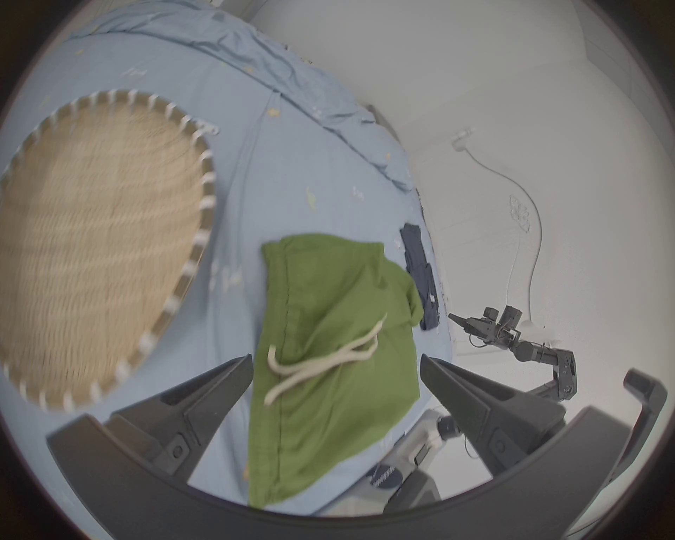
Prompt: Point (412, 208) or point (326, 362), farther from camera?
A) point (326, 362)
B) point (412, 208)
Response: B) point (412, 208)

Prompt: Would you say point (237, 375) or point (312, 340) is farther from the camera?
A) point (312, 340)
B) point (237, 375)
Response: A) point (312, 340)

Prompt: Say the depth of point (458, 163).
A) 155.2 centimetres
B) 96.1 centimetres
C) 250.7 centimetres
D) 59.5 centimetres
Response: B) 96.1 centimetres

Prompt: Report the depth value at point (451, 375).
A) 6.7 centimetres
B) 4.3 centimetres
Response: A) 6.7 centimetres

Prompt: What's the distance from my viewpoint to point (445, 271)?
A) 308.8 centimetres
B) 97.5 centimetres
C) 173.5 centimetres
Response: B) 97.5 centimetres

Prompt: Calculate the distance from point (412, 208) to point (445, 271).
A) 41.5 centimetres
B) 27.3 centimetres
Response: A) 41.5 centimetres

